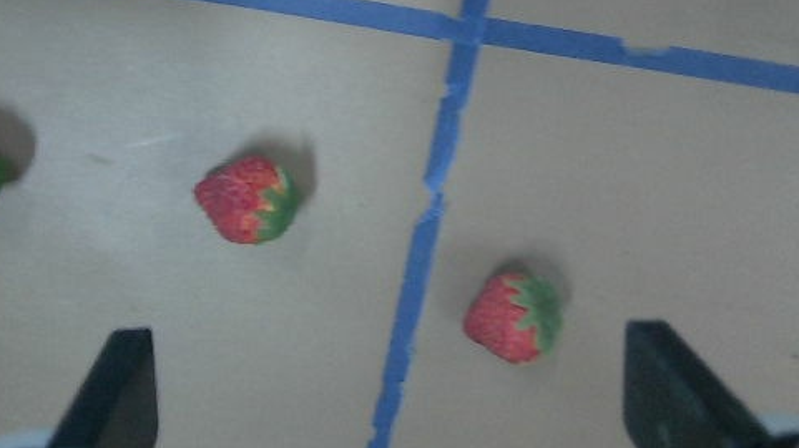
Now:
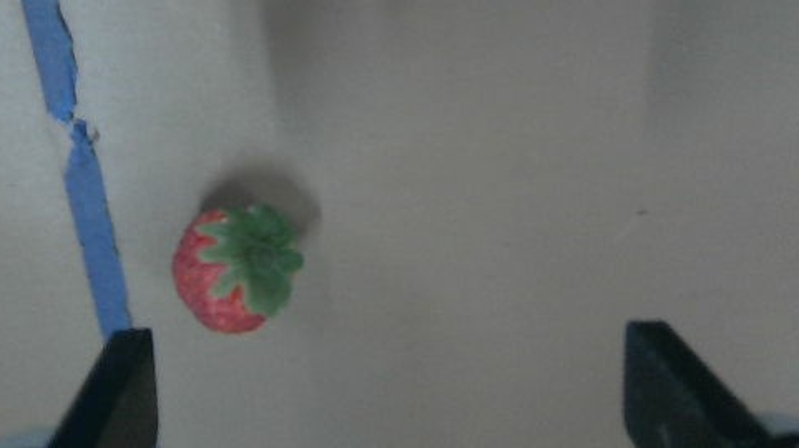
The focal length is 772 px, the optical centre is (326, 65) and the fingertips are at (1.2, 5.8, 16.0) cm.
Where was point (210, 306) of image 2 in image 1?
[508, 335]
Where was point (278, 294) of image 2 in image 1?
[552, 341]
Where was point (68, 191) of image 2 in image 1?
[413, 235]
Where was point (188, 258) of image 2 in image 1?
[499, 298]
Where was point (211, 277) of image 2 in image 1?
[518, 315]
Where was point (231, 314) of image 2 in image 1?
[522, 343]
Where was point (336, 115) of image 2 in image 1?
[605, 232]
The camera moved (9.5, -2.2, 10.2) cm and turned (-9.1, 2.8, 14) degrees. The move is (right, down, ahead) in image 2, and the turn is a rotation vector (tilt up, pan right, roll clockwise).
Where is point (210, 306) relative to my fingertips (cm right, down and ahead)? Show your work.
Same point in image 1: (508, 335)
Lens distortion: small
Corrected for the turn = (508, 335) rotated by (9.1, -2.8, -14) degrees = (505, 158)
Disparity in x = 505 - 210 = 295 px
Pixels from centre = 505 - 326 = 179 px
Depth = (focal length * move right - pixels from centre * move ahead) / disparity = (772 * 9.5 - 179 * 10.2) / 295 = (7334 - 1825.8) / 295 = 5508.2 / 295 = 18.7 cm
Right of the camera = (x - centre x) * depth / focal length = (210 - 326) * 18.7 / 772 = -2.8 cm
Down from the camera = (y - centre y) * depth / focal length = (306 - 65) * 18.7 / 772 = 5.8 cm
From the fingertips = (right, down, depth) - fingertips = (-2.8, 5.8, 18.7) - (1.2, 5.8, 16.0) = (-4.0, 0.0, 2.7) cm
Between the fingers? no
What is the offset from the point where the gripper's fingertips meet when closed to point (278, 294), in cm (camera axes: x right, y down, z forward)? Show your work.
Same point in image 1: (552, 341)
Lens distortion: small
Corrected for the turn = (552, 341) rotated by (9.1, -2.8, -14) degrees = (547, 153)
Disparity in x = 547 - 278 = 269 px
Pixels from centre = 547 - 326 = 221 px
Depth = (focal length * move right - pixels from centre * move ahead) / disparity = (772 * 9.5 - 221 * 10.2) / 269 = (7334 - 2254.2) / 269 = 5079.8 / 269 = 18.9 cm
Right of the camera = (x - centre x) * depth / focal length = (278 - 326) * 18.9 / 772 = -1.2 cm
Down from the camera = (y - centre y) * depth / focal length = (294 - 65) * 18.9 / 772 = 5.6 cm
From the fingertips = (right, down, depth) - fingertips = (-1.2, 5.6, 18.9) - (1.2, 5.8, 16.0) = (-2.4, -0.2, 2.9) cm
Between the fingers? no
